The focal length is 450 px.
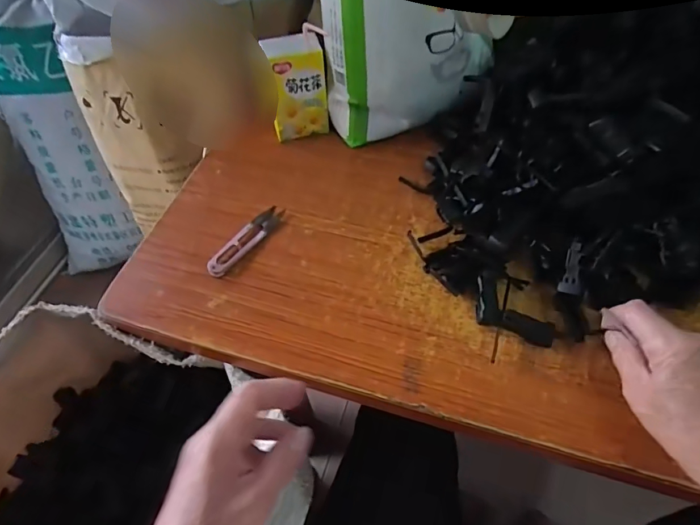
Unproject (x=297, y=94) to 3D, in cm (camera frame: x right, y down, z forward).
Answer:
(-5.9, -18.9, 51.5)

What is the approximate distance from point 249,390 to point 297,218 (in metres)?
0.237

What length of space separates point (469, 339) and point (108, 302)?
34.1cm

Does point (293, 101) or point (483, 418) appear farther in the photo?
point (293, 101)

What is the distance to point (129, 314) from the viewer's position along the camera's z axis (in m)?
0.426

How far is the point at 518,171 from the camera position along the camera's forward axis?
0.439 m

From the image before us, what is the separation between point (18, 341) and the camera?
42.3cm

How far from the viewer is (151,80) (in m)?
0.629

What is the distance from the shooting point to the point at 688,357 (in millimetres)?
302

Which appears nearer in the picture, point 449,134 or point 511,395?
point 511,395

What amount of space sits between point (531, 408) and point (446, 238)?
0.181 m

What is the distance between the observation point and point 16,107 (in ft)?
2.814

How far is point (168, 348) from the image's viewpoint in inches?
17.45

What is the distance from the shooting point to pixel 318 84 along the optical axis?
0.513 m

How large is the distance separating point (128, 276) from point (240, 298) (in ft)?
0.382

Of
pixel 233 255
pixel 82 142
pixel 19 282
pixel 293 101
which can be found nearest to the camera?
pixel 233 255

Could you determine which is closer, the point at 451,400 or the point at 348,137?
the point at 451,400

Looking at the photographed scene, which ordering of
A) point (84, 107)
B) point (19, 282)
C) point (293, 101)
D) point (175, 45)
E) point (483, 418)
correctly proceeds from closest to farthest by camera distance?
point (483, 418) < point (293, 101) < point (175, 45) < point (84, 107) < point (19, 282)

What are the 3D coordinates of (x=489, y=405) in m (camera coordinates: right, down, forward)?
(0.114, 0.117, 0.368)

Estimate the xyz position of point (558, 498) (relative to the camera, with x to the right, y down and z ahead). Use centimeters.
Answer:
(39.3, 44.5, 84.2)

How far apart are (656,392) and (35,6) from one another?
1.067 metres

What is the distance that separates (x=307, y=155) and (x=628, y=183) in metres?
0.339

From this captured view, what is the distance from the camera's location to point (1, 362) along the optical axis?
1.361 ft
